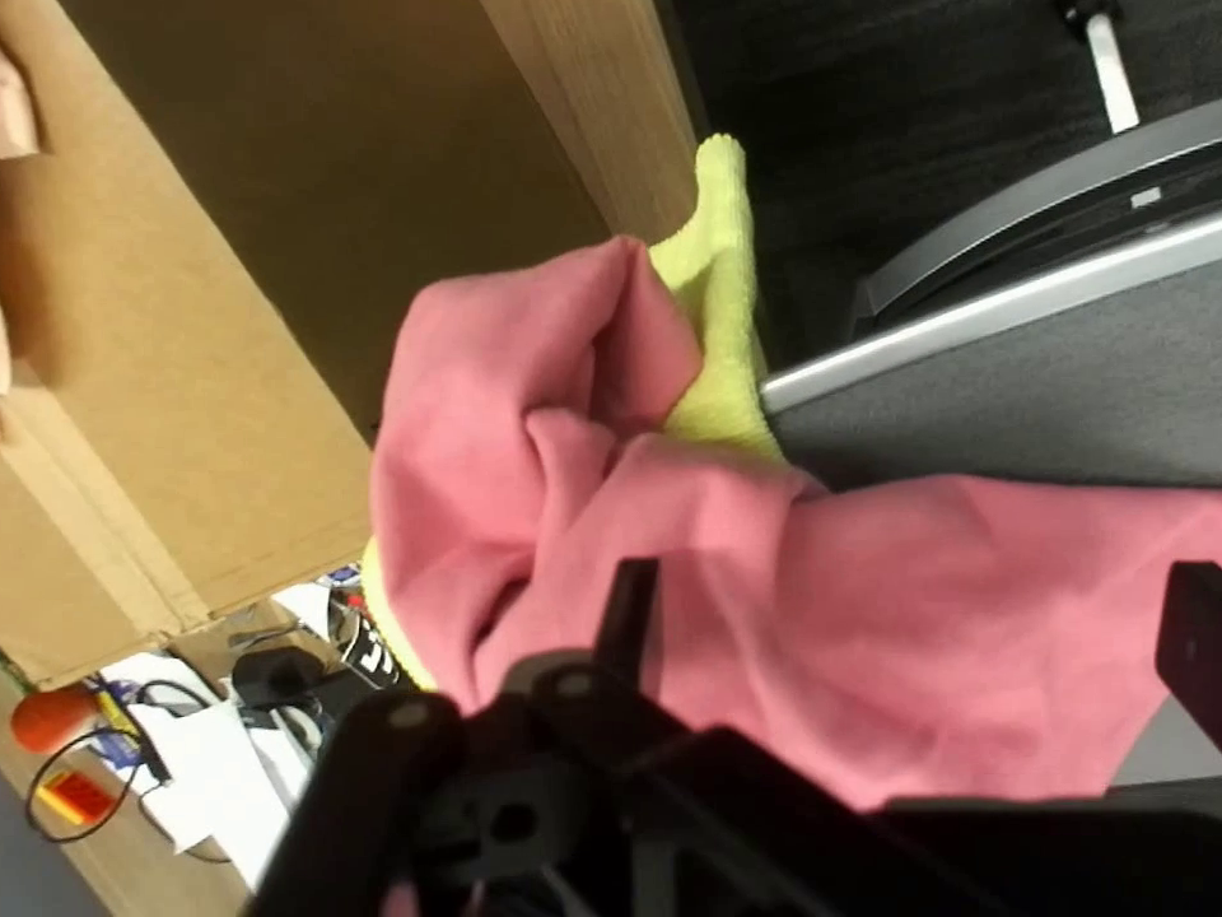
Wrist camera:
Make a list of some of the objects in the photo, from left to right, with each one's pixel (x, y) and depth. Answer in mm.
1. orange round object: [41, 722]; 1022 mm
2. red and yellow object: [73, 795]; 1163 mm
3. white paper: [143, 668]; 1002 mm
4. white paper: [211, 762]; 998 mm
5. white paper: [309, 603]; 843 mm
6. yellow cloth: [708, 266]; 251 mm

